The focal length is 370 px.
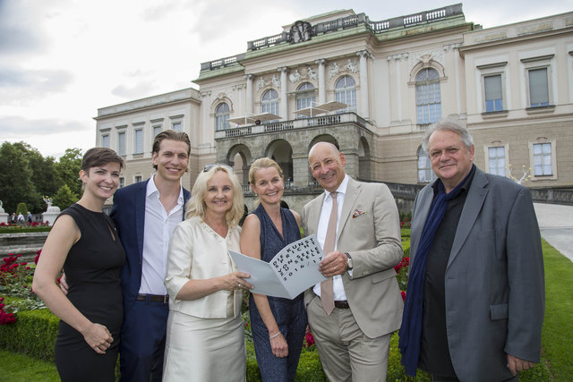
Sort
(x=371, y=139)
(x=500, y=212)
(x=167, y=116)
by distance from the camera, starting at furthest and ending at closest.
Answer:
(x=167, y=116) → (x=371, y=139) → (x=500, y=212)

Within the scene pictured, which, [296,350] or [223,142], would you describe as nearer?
[296,350]

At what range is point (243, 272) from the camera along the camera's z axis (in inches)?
100

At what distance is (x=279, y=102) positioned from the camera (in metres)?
30.4

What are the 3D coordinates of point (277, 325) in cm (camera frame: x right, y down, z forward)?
(-6, 102, 282)

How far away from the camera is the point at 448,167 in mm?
2697

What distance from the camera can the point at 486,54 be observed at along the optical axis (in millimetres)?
23859

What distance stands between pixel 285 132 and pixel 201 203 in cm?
2240

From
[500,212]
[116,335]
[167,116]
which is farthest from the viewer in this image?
[167,116]

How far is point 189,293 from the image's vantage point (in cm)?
266

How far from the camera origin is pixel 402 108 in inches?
1058

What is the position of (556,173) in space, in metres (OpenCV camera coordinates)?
(15.86, -1.05, 21.92)

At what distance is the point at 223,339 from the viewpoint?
2.80 metres

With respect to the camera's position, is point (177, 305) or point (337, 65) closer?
point (177, 305)

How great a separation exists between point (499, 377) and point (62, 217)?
317cm

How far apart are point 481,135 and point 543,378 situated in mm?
23858

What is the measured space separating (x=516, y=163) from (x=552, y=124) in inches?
118

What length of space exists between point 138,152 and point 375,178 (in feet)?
80.8

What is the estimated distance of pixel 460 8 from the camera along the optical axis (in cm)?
2550

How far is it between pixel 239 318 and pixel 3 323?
4.16 metres

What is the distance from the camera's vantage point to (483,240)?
2441mm

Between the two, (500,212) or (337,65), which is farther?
(337,65)

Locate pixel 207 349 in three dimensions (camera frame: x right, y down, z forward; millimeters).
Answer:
(-576, 1153, 2713)
